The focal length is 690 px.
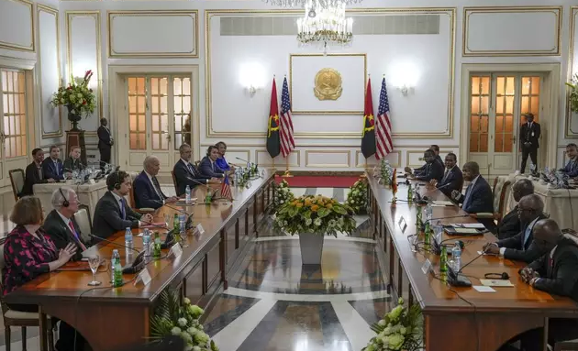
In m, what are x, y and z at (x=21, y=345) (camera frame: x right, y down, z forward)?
(-1.93, 1.23, 4.97)

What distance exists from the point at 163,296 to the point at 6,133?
31.9ft

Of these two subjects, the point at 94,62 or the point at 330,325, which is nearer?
the point at 330,325

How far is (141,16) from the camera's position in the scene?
14536mm

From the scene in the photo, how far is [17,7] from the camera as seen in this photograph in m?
12.6

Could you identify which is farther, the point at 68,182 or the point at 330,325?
the point at 68,182

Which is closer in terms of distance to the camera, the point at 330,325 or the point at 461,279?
the point at 461,279

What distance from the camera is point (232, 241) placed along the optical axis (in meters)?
7.11

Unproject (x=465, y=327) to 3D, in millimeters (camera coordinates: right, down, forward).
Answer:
(956, 824, 3724)

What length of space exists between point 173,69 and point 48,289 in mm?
11041

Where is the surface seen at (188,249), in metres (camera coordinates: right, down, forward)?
(-0.74, 0.55, 5.07)

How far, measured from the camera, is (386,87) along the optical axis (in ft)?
47.0

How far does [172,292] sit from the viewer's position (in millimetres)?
4184

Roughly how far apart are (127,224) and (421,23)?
32.7 feet

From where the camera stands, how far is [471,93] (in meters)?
14.4

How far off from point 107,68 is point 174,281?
35.9ft

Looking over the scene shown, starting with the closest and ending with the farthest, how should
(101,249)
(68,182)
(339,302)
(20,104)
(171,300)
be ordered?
1. (171,300)
2. (101,249)
3. (339,302)
4. (68,182)
5. (20,104)

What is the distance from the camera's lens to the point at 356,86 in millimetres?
14459

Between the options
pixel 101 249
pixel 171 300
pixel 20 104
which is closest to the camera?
pixel 171 300

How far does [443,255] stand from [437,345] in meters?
0.84

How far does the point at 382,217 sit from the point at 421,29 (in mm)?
7410

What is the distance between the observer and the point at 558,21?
548 inches

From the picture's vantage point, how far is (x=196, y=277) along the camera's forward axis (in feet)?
17.8
